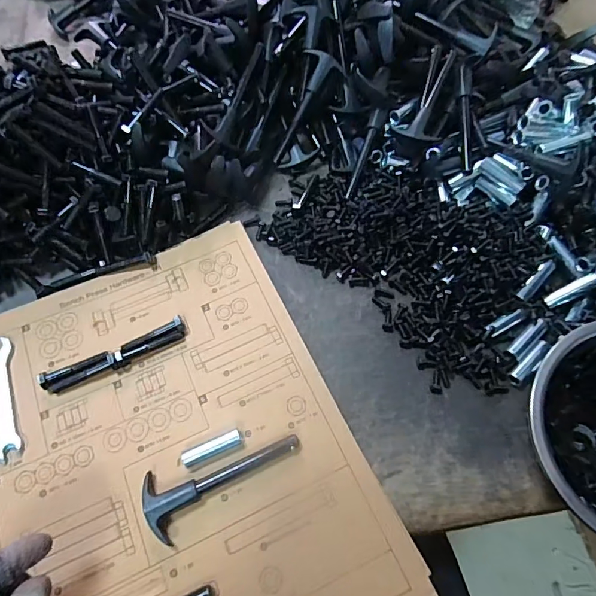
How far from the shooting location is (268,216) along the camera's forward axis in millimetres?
496

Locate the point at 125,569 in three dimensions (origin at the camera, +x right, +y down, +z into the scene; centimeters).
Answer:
(-13.1, 20.7, 32.6)

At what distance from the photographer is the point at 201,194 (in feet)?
1.600

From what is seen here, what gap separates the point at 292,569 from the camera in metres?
0.325

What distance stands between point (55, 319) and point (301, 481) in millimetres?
283

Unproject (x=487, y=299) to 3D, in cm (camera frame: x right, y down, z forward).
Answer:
(18.2, 0.2, 41.8)

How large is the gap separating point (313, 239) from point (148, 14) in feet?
1.419

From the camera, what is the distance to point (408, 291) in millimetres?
449

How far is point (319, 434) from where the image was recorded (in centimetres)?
36.8

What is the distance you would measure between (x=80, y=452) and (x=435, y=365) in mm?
326

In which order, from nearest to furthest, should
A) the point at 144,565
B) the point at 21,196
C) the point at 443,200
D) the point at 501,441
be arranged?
the point at 144,565, the point at 501,441, the point at 21,196, the point at 443,200

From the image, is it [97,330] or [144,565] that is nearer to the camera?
[144,565]

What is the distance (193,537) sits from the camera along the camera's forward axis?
33.6cm

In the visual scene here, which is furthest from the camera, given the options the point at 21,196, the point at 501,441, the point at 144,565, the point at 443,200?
the point at 443,200

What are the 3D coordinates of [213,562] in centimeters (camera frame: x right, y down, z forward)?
(-6.5, 20.2, 32.7)

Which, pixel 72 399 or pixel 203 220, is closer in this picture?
pixel 72 399

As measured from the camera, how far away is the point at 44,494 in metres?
0.349

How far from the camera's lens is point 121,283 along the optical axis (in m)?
0.443

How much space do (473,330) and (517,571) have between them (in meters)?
0.829

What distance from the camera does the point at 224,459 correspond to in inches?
14.23

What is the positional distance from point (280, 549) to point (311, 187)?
367 mm

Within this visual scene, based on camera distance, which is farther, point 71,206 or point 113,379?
point 71,206

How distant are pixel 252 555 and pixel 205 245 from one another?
293 millimetres
